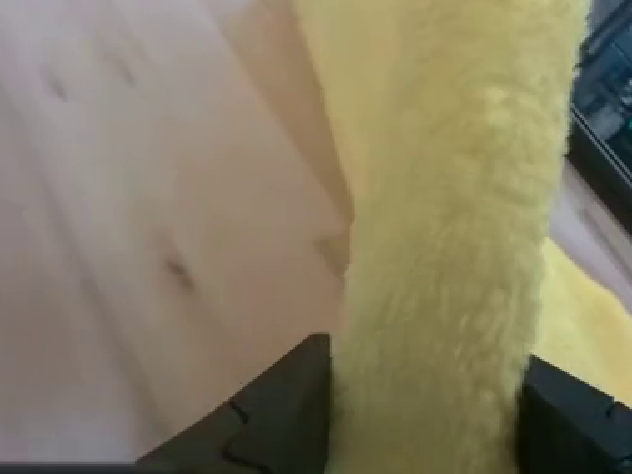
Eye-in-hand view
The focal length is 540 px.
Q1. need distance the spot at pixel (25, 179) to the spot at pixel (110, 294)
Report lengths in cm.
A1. 4.1 cm

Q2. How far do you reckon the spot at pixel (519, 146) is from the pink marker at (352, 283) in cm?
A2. There isn't a pink marker in this view.

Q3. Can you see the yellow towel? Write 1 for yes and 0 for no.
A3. 1

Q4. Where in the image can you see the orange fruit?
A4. No orange fruit in view, so I can't say.

